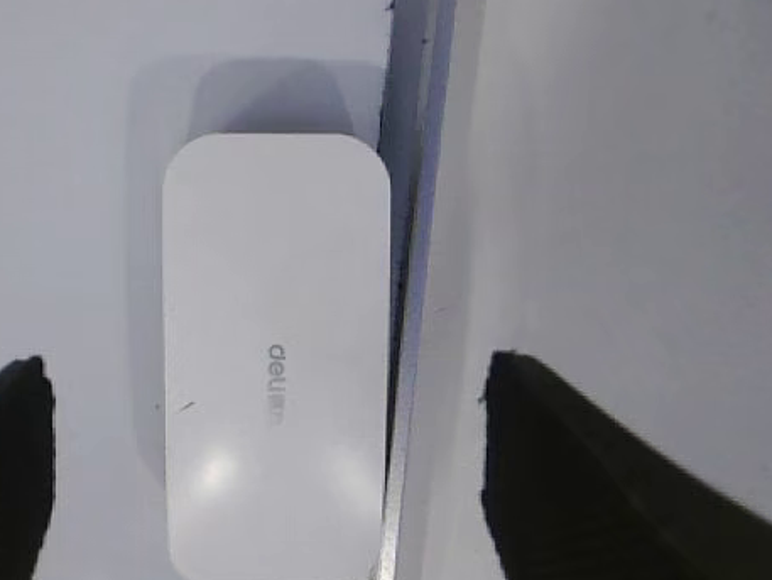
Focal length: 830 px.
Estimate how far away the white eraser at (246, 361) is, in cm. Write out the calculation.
Physical size ≈ 6.1 cm
Edge pixels: (166, 361), (387, 361)
Size in pixels = 387 − 166 = 221 px
Distance = focal length × physical size / size in pixels = 830 × 6.1 / 221 = 22.9 cm
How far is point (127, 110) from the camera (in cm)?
25.2
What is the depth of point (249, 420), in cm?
23.3
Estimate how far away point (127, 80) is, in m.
0.251
